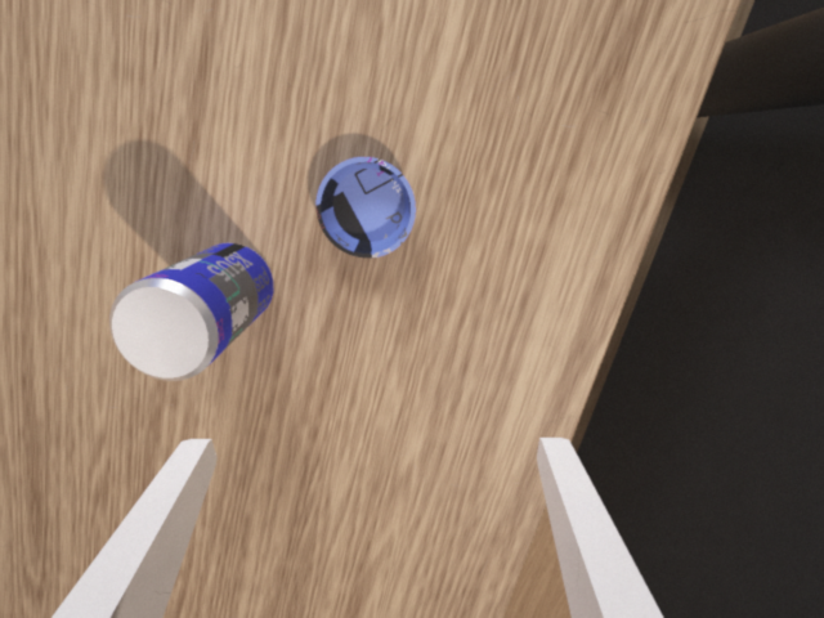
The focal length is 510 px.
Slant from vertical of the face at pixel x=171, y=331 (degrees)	90 degrees
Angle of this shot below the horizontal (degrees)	72 degrees
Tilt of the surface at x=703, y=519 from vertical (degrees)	0 degrees
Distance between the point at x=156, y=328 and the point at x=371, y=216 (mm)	173 millimeters
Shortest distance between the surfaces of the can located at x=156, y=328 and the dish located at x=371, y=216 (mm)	59 millimeters
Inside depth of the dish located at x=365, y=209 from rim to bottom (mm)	20 millimeters
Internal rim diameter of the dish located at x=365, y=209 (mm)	66 millimeters
